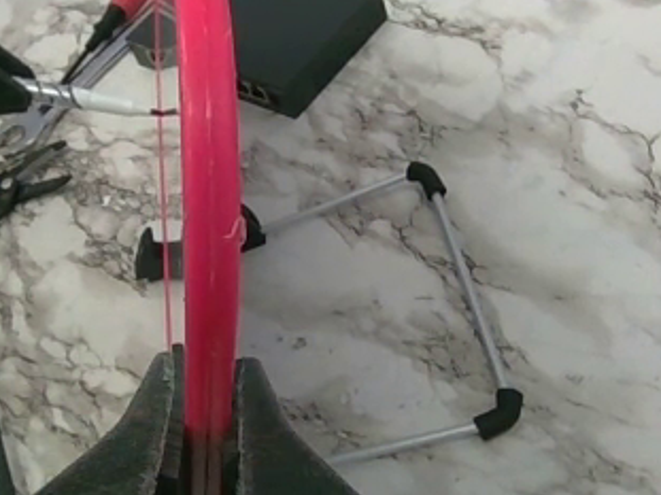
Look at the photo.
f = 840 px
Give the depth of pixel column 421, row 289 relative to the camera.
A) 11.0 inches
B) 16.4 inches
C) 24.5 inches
B
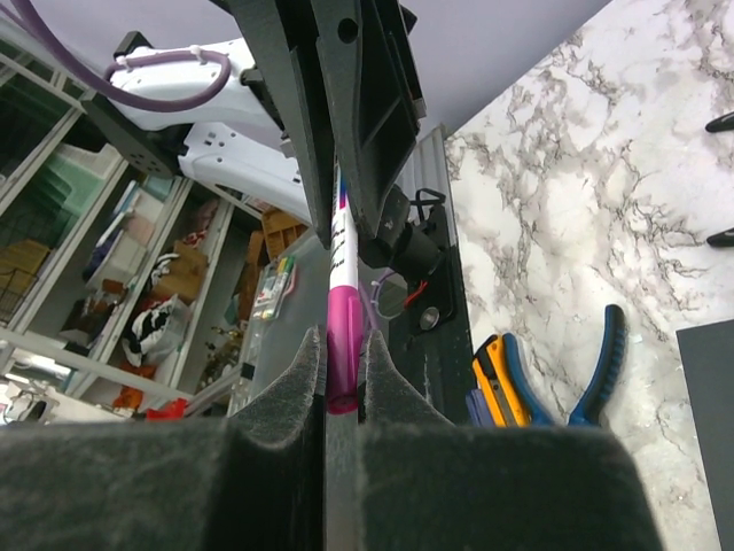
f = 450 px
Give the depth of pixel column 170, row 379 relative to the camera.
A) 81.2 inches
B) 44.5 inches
A
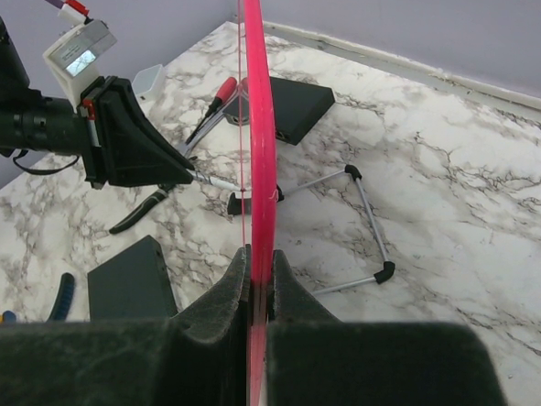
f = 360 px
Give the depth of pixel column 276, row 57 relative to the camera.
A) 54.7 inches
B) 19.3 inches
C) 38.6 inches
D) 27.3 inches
D
